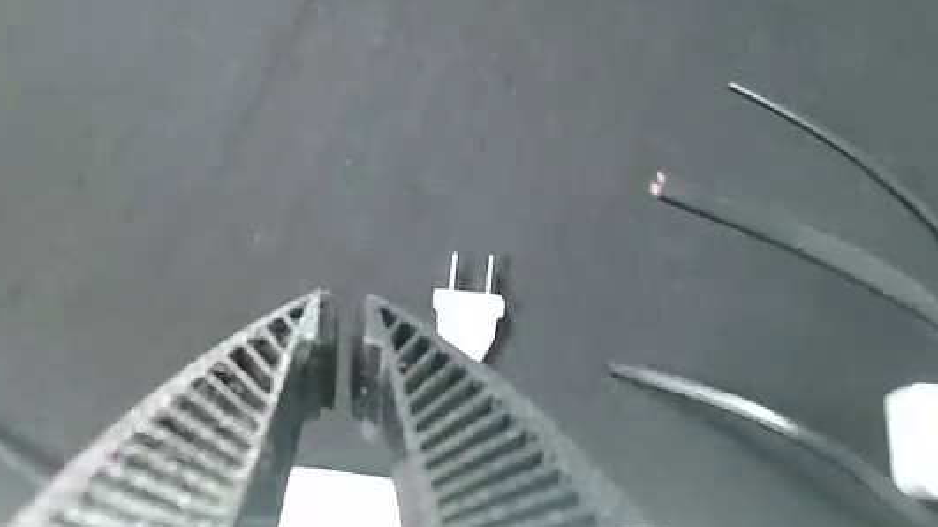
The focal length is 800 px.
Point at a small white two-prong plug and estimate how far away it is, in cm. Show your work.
Pixel: (469, 310)
Edge pixels: (435, 289), (502, 314)
Size in the image = √((502 - 435)² + (314 - 289)²) = 72 px
Real size ≈ 2.4 cm
Distance from the camera = focal length × real size / size in the image = 800 × 2.4 / 72 = 26.7 cm
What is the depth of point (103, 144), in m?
0.326
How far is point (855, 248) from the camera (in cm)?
25.4
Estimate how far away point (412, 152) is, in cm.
29.7
